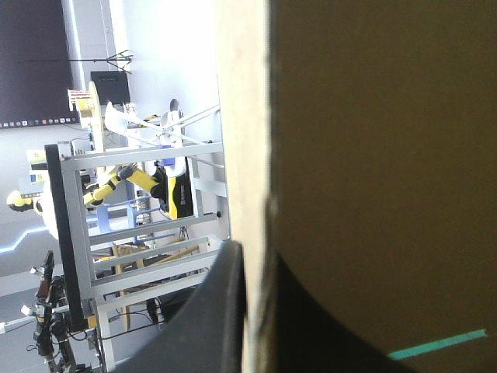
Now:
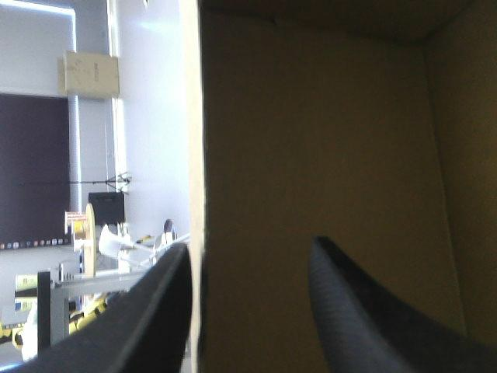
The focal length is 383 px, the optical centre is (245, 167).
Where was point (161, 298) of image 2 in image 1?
on the gripper
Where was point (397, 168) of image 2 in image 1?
out of view
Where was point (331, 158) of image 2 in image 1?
out of view
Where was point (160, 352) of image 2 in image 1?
on the gripper
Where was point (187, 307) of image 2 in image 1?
on the gripper
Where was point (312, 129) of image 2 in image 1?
out of view
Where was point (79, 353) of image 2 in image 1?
on the gripper
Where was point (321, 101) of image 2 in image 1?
out of view
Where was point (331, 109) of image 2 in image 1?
out of view
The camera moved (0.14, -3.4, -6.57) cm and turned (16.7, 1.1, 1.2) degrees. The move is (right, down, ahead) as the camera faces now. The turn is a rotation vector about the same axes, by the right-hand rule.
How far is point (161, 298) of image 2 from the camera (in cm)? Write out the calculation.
Same point in image 1: it moves with the camera, so can't triangulate
Depth by eye ≈ 8.6 cm
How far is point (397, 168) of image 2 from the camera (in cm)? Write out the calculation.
Same point in image 1: out of view, so can't triangulate
Depth by eye ≈ 17.8 cm
